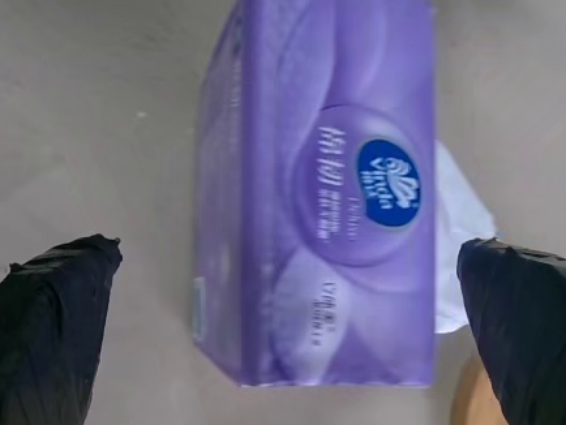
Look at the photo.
pixel <8, 80> depth estimate = 211 millimeters
pixel <67, 123> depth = 217 millimeters
camera proximity pixel <26, 147> vs the tissue pack at pixel <326, 179> = the tissue pack at pixel <326, 179>
Euclidean distance the tissue pack at pixel <326, 179> to pixel <277, 297> = 36 millimeters
real distance pixel <67, 123> to pixel <26, 147> = 20 millimeters
